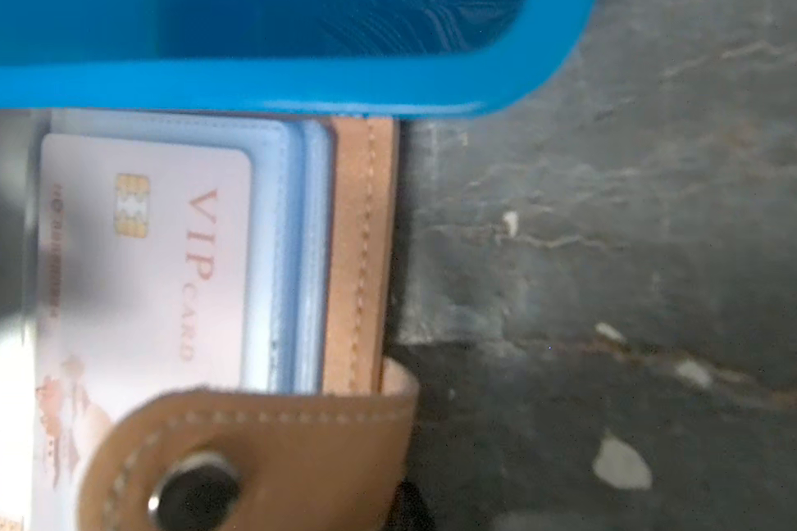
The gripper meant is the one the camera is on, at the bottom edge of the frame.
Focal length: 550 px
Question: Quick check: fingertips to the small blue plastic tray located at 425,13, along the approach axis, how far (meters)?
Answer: 0.033 m.

